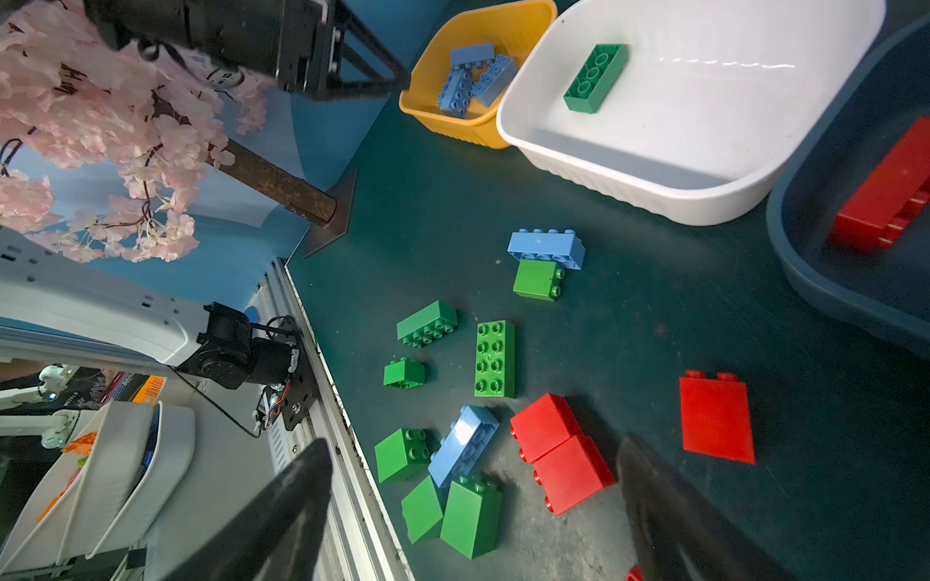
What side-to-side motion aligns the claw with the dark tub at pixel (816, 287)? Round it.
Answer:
right: 17 centimeters
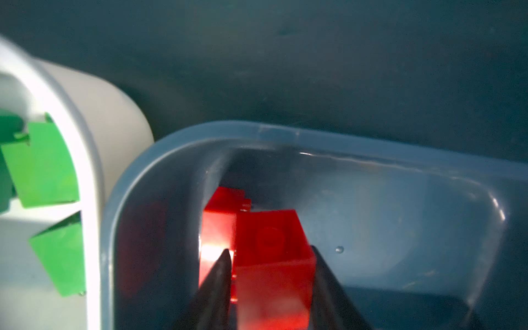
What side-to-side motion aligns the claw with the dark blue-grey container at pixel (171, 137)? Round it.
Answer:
left: 3 centimeters
